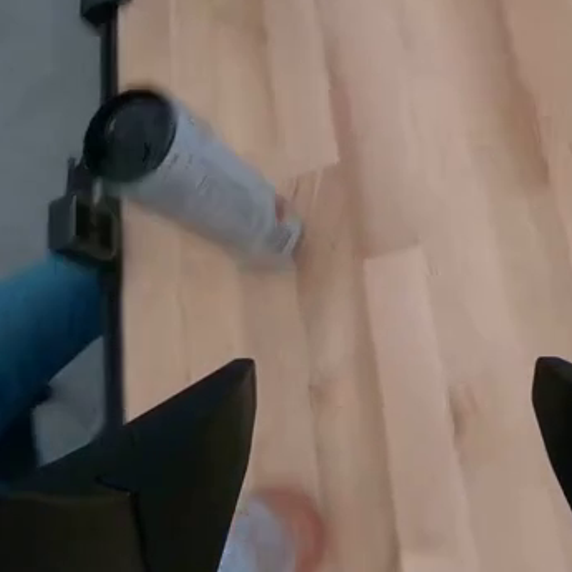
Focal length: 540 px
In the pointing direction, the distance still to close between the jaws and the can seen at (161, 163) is 16 centimeters.
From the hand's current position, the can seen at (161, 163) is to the left.
